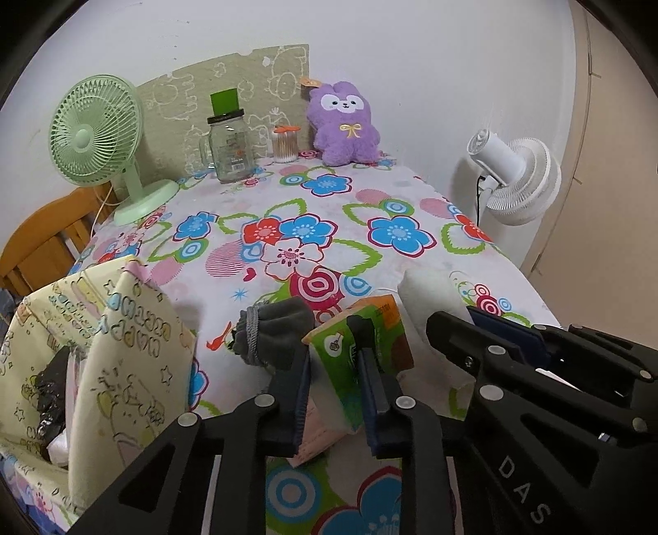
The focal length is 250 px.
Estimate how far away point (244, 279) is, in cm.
24.6
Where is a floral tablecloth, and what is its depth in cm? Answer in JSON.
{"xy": [313, 222], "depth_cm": 31.1}
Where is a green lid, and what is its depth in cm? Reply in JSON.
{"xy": [224, 103], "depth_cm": 33.6}
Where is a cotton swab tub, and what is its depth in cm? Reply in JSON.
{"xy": [286, 144], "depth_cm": 46.9}
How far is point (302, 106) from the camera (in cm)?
48.0
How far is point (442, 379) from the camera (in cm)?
16.6
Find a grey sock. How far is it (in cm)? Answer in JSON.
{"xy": [269, 333], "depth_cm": 15.8}
